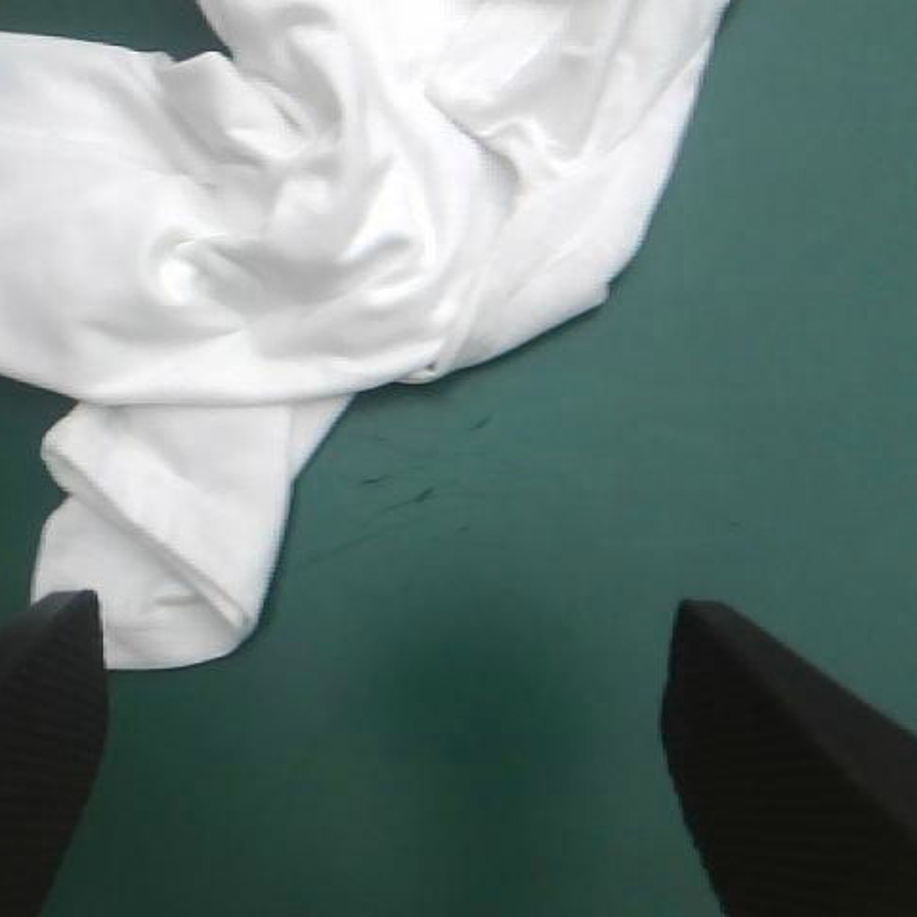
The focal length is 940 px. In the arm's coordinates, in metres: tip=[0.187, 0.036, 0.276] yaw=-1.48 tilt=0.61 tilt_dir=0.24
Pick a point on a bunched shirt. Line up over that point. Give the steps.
Bunched shirt: pixel (283, 247)
Going straight down, the gripper lands at: (438, 653)
Error right in the image ≈ -0.054 m
Error up in the image ≈ 0.137 m
Image right, in the arm's axes = (cos(yaw), sin(yaw)) = (cos(-1.48), sin(-1.48)) = (0.091, -0.996)
Image up, in the arm's axes = (-sin(yaw), cos(yaw)) = (0.996, 0.091)
Move = error right * image right + error up * image up = -0.054 * (0.091, -0.996) + 0.137 * (0.996, 0.091) = (0.132, 0.066) m
Target = tip + move = (0.187, 0.036) + (0.132, 0.066) = (0.319, 0.102) m
Length of the move = sqrt(0.132^2 + 0.066^2) = 0.148 m
Already lined up (within 0.02 m)? 0.148 >= 0.02, so no
